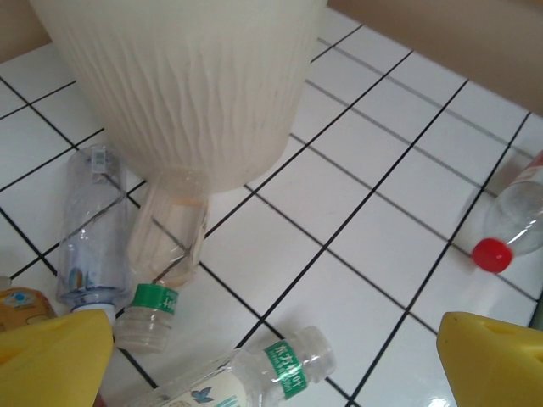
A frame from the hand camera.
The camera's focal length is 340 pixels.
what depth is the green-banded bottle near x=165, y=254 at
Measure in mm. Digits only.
335
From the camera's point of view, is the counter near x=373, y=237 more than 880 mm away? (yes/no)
no
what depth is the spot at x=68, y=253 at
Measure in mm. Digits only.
295
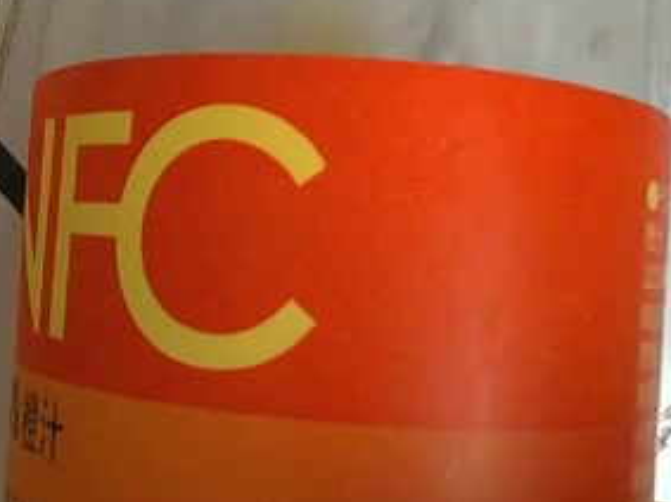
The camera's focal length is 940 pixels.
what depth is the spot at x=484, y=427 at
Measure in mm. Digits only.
63
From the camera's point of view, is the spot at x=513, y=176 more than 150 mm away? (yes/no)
no
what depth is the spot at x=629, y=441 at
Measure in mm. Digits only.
71
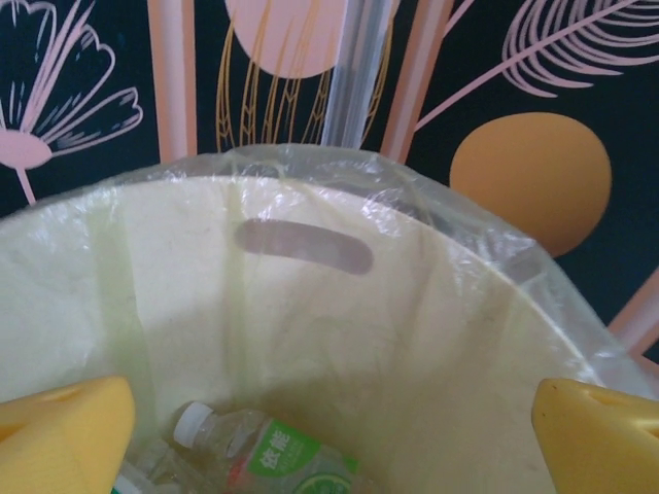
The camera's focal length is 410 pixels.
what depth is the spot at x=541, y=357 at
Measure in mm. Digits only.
176
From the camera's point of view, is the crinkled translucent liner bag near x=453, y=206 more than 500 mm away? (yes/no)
no
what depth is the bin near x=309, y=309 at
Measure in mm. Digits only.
282
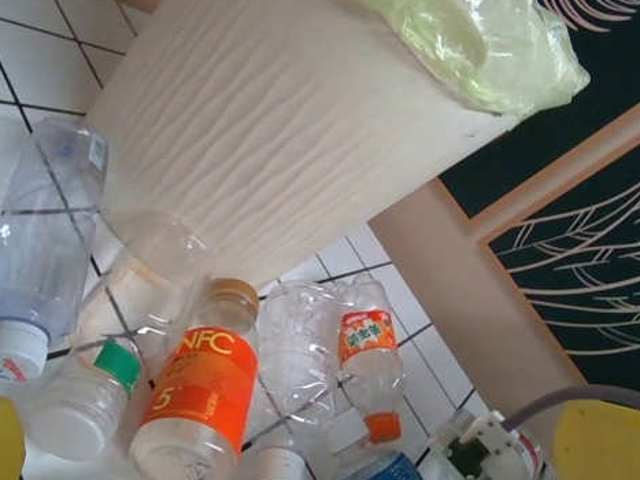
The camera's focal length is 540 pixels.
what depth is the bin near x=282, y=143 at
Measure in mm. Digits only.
331
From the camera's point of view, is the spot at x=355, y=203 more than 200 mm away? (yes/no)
yes
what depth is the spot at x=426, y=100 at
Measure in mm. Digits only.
311
